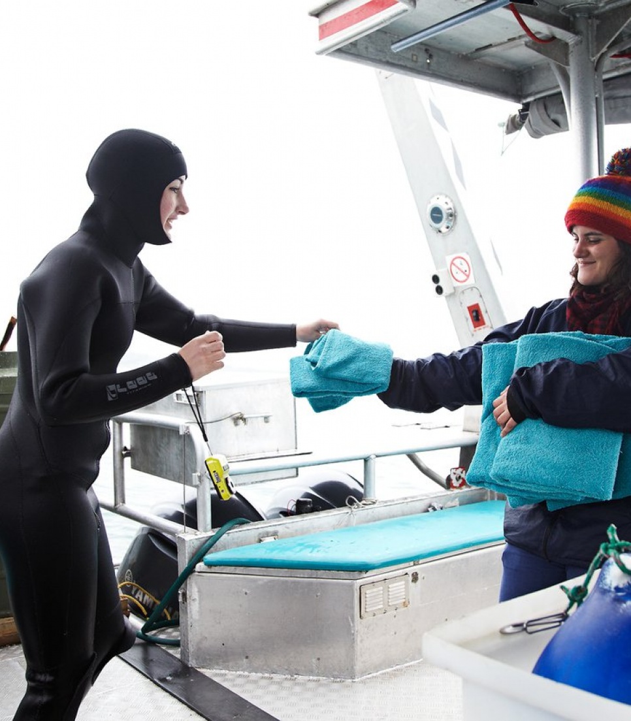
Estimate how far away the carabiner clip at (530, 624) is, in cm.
91.7
